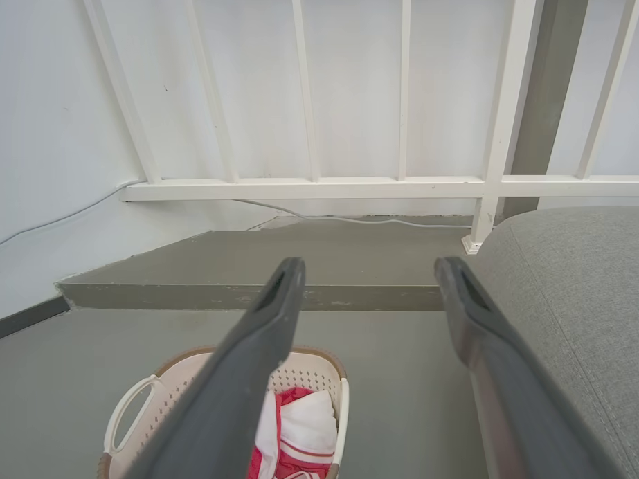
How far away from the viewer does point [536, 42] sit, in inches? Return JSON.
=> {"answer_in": 30.4}
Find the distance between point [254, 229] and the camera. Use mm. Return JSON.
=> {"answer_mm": 1087}
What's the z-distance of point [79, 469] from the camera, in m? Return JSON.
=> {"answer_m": 0.558}
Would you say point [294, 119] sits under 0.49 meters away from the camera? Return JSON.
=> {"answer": false}
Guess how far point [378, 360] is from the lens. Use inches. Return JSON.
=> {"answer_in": 25.7}
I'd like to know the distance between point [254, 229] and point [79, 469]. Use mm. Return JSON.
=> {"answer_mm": 683}
